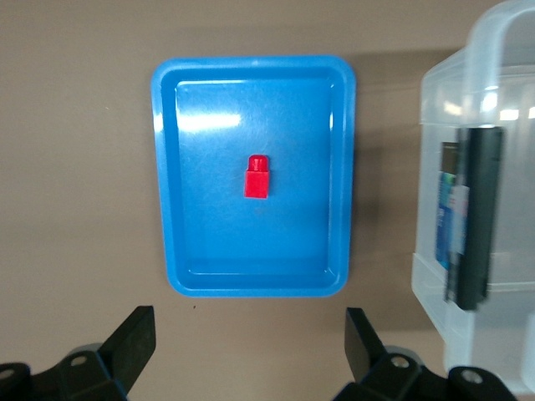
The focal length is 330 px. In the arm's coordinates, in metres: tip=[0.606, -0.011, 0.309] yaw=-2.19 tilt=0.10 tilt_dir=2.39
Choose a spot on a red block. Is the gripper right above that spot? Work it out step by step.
Red block: at (257, 175)
Where the gripper would land: (265, 206)
Offset right in the picture ≈ -0.011 m
Offset up in the picture ≈ 0.050 m
Picture right, in the arm's axes = (cos(yaw), sin(yaw)) = (cos(-2.19), sin(-2.19)) = (-0.580, -0.814)
Picture up, in the arm's axes = (-sin(yaw), cos(yaw)) = (0.814, -0.580)
Move = offset right · picture right + offset up · picture up = -0.011 · (-0.580, -0.814) + 0.050 · (0.814, -0.580) = (0.047, -0.020) m
New position = tip + move = (0.606, -0.011) + (0.047, -0.020) = (0.653, -0.031) m
Distance to move = √(0.047² + (-0.020)²) = 0.051 m
Lined up (within 0.02 m)? 0.051 ≥ 0.02, so no
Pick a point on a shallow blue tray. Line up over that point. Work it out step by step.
Shallow blue tray: at (226, 110)
Where the gripper would land: (265, 206)
Offset right in the picture ≈ -0.053 m
Offset up in the picture ≈ 0.137 m
Picture right, in the arm's axes = (cos(yaw), sin(yaw)) = (cos(-2.19), sin(-2.19)) = (-0.580, -0.814)
Picture up, in the arm's axes = (-sin(yaw), cos(yaw)) = (0.814, -0.580)
Move = offset right · picture right + offset up · picture up = -0.053 · (-0.580, -0.814) + 0.137 · (0.814, -0.580) = (0.142, -0.036) m
New position = tip + move = (0.606, -0.011) + (0.142, -0.036) = (0.748, -0.047) m
Distance to move = √(0.142² + (-0.036)²) = 0.146 m
Already lined up (within 0.02 m)? 0.146 ≥ 0.02, so no
